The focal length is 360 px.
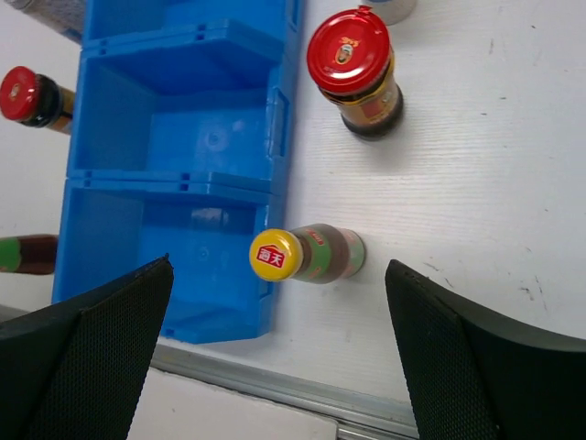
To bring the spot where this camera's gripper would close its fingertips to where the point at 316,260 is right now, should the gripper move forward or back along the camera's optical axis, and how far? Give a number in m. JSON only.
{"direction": "forward", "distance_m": 0.106}

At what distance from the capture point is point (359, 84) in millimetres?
271

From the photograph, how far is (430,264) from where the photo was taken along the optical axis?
1.199 ft

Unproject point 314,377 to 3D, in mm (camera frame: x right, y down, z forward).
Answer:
(24, 171, 402)

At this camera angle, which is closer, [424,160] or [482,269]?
[482,269]

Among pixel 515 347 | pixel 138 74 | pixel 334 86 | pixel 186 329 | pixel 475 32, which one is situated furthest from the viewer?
pixel 138 74

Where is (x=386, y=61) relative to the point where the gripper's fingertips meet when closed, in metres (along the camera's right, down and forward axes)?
(0.076, -0.138, 0.115)

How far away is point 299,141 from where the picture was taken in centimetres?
42.9

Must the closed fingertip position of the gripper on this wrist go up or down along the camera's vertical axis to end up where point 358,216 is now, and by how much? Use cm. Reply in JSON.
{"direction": "up", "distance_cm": 2.6}

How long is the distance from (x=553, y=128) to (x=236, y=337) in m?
0.36

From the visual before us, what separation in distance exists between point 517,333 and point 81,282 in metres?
0.47

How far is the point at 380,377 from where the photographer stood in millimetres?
376

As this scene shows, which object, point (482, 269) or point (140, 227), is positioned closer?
point (482, 269)

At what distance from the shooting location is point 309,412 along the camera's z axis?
399 mm

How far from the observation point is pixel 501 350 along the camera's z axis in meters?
0.07

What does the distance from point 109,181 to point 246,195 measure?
15.6cm

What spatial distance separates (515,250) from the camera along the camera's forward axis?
1.110ft

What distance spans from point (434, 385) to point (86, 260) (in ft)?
1.45

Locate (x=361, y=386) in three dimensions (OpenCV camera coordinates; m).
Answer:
(0.073, 0.172, 0.383)

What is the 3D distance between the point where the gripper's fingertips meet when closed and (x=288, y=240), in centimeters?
7.3

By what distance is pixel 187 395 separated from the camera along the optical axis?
45.6 centimetres

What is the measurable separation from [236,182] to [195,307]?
177mm

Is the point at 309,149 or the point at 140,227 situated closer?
the point at 309,149

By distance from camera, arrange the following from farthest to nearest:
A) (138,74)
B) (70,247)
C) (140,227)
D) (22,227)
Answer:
(22,227) > (140,227) > (138,74) > (70,247)

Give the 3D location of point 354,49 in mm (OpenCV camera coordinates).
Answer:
(46, -133, 270)

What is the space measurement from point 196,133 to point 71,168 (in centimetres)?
15.6

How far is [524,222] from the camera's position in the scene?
33.7cm
